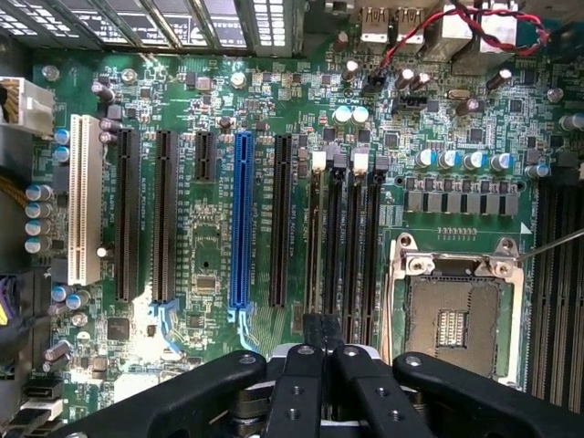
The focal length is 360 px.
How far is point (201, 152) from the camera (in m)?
0.180
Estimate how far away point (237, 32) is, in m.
0.186
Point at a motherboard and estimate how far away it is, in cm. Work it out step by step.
Position in the image: (248, 195)
Endpoints: (47, 236), (535, 220)
Span in the image = √((535 - 47)² + (236 - 220)²) = 488 px
True span ≈ 26.2 cm
Depth = focal length · true span / span in the image = 360 · 26.2 / 488 = 19.3 cm
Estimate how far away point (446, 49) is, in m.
0.175
